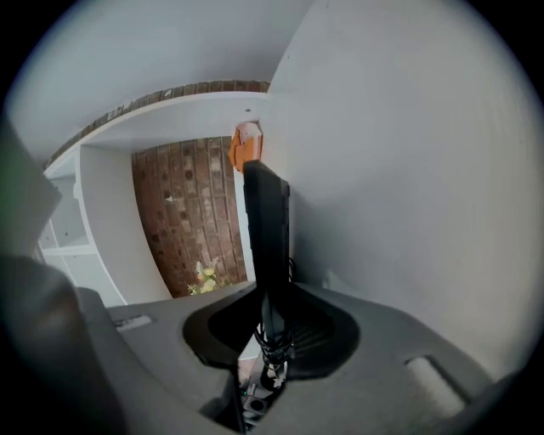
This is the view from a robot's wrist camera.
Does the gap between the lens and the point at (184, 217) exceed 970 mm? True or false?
false

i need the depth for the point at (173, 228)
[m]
The point at (173, 228) lies at roughly 0.502 m from the camera.

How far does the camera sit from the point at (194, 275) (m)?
The distance from the camera to the point at (194, 275) is 0.577 m.

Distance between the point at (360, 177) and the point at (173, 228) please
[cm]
The distance separating the point at (360, 177) and the point at (173, 228) is roughly 67.3 cm.

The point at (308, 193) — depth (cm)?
The camera is separated from the point at (308, 193) by 13.0 cm.

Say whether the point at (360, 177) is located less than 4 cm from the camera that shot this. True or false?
false

